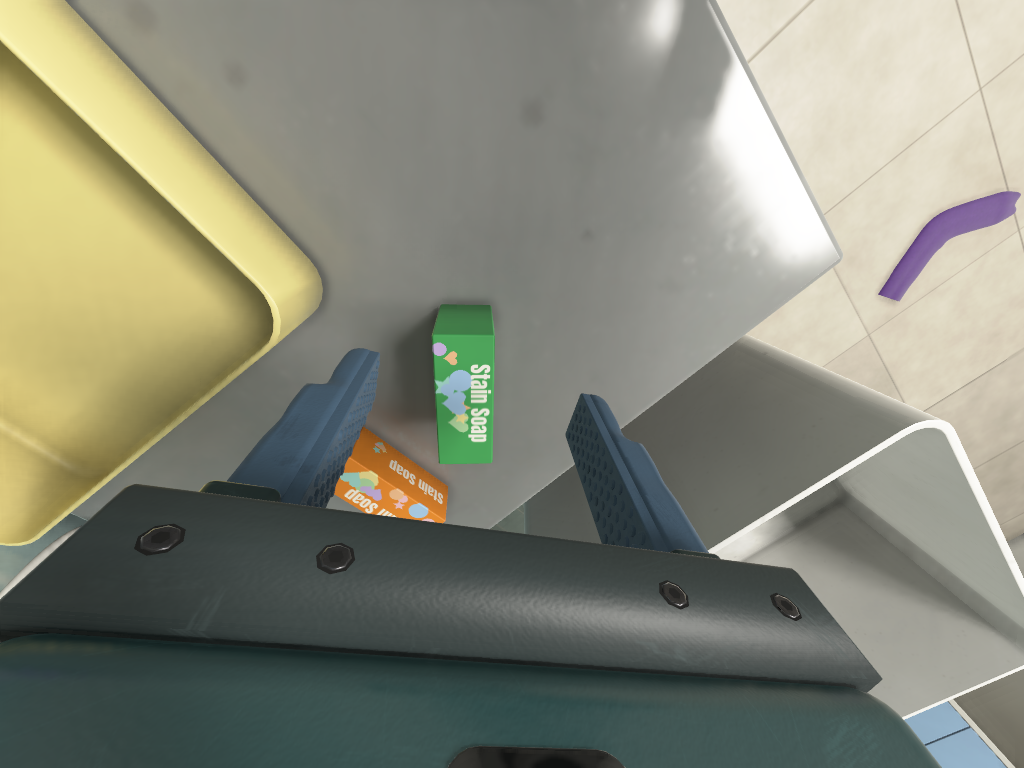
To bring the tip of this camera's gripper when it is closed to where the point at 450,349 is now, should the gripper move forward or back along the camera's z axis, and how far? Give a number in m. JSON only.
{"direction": "forward", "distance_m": 0.076}

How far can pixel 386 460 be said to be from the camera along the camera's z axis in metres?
0.308

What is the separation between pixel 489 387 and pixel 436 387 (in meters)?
0.031

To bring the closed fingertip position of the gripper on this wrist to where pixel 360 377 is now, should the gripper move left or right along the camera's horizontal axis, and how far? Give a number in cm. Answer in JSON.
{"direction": "left", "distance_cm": 3.3}

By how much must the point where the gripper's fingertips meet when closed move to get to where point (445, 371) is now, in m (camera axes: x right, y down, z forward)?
(-0.026, -0.012, 0.081)

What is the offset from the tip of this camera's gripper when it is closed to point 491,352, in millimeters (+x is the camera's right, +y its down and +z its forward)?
(1, -22, 78)

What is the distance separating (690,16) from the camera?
0.216 m

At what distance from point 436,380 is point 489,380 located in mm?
31

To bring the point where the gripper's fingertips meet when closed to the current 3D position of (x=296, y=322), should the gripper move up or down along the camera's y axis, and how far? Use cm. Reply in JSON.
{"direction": "up", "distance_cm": 3.9}

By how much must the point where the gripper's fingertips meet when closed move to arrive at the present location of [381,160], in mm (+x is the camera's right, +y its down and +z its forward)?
(-63, -134, 83)

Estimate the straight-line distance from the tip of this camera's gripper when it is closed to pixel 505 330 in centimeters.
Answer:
14.3

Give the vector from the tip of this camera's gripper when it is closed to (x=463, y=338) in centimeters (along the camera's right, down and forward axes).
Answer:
(-1.5, -3.0, 7.3)

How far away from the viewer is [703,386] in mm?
563

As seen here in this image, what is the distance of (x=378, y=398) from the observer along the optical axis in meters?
0.305

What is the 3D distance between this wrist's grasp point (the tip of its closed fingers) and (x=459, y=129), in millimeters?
170

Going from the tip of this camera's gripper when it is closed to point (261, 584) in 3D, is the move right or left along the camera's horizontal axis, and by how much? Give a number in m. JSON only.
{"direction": "left", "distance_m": 0.018}

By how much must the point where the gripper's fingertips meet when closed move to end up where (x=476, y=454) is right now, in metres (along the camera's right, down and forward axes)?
(-0.011, 0.041, 0.110)

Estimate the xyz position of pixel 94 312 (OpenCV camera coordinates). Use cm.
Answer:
(-26.5, -4.5, 25.8)

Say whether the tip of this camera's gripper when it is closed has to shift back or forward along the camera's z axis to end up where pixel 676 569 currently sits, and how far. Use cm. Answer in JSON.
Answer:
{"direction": "back", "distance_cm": 8.4}

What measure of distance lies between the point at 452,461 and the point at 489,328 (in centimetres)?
9.1
